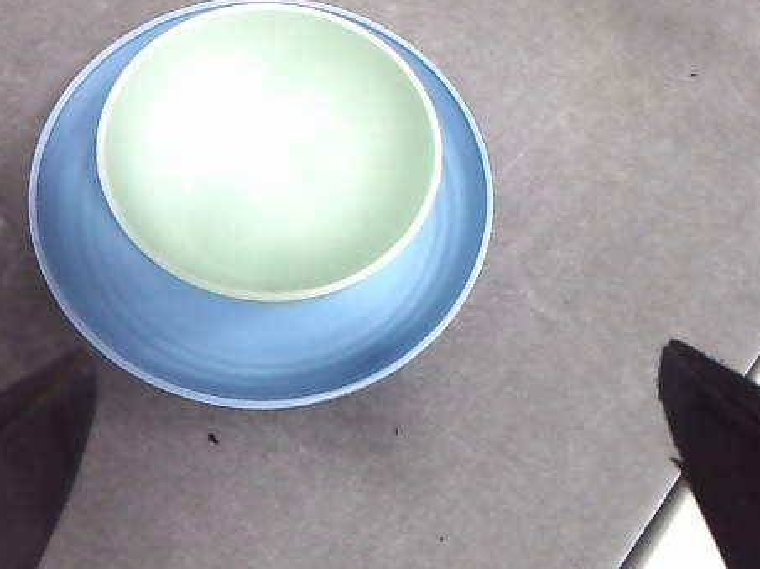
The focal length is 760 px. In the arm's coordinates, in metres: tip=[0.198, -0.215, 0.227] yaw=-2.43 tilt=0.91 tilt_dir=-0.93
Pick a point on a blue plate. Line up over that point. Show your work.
Blue plate: pixel (207, 346)
Where the gripper would land: (336, 533)
Offset right in the picture ≈ -0.054 m
Offset up in the picture ≈ 0.062 m
Picture right, in the arm's axes = (cos(yaw), sin(yaw)) = (cos(-2.43), sin(-2.43)) = (-0.757, -0.653)
Picture up, in the arm's axes = (-sin(yaw), cos(yaw)) = (0.653, -0.757)
Move = offset right * picture right + offset up * picture up = -0.054 * (-0.757, -0.653) + 0.062 * (0.653, -0.757) = (0.081, -0.012) m
Target = tip + move = (0.198, -0.215) + (0.081, -0.012) = (0.279, -0.227) m
Length of the move = sqrt(0.081^2 + (-0.012)^2) = 0.082 m
Lined up already (within 0.02 m)? 0.082 >= 0.02, so no
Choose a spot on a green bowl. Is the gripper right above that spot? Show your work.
Green bowl: pixel (270, 150)
Where the gripper would land: (336, 533)
Offset right in the picture ≈ -0.036 m
Offset up in the picture ≈ 0.156 m
Picture right, in the arm's axes = (cos(yaw), sin(yaw)) = (cos(-2.43), sin(-2.43)) = (-0.757, -0.653)
Picture up, in the arm's axes = (-sin(yaw), cos(yaw)) = (0.653, -0.757)
Move = offset right * picture right + offset up * picture up = -0.036 * (-0.757, -0.653) + 0.156 * (0.653, -0.757) = (0.129, -0.095) m
Target = tip + move = (0.198, -0.215) + (0.129, -0.095) = (0.327, -0.310) m
Length of the move = sqrt(0.129^2 + (-0.095)^2) = 0.160 m
Lined up (within 0.02 m)? 0.160 >= 0.02, so no
